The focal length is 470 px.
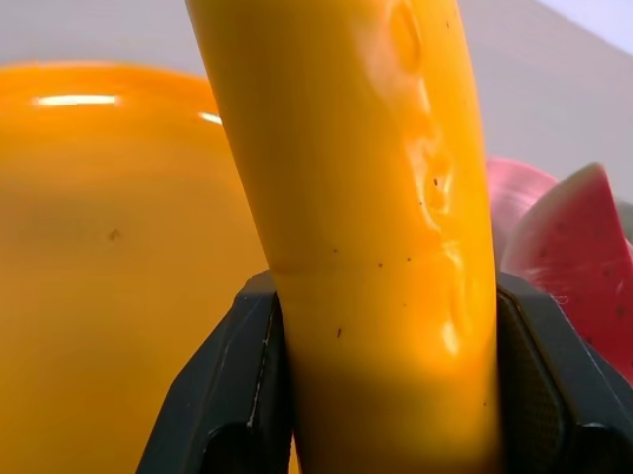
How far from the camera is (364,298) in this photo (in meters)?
0.062

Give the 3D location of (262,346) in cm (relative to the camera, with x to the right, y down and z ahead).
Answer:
(-0.8, 1.6, 6.6)

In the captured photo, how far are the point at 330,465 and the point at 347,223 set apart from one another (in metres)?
0.037

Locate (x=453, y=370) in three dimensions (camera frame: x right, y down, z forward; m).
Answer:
(0.019, 0.019, 0.063)

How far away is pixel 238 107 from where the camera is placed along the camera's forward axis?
6.3 centimetres

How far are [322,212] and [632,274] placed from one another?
0.156 meters

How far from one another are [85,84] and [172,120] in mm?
35

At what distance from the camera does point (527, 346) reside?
63 millimetres

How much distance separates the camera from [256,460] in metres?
0.060

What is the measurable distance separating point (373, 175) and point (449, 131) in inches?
0.50

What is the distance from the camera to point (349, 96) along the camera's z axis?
0.193 ft

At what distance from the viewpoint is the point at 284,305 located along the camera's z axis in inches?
2.74

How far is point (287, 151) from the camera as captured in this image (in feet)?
0.205

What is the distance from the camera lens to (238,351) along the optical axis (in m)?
0.066

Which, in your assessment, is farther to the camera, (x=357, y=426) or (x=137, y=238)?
(x=137, y=238)

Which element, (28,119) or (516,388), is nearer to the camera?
(516,388)

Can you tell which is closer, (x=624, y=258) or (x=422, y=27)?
(x=422, y=27)

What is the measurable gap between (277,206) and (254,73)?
0.059 ft

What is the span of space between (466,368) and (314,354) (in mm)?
22

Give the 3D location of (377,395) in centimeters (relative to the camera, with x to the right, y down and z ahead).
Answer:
(0.9, 2.2, 6.4)

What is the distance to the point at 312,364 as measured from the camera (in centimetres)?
6.7
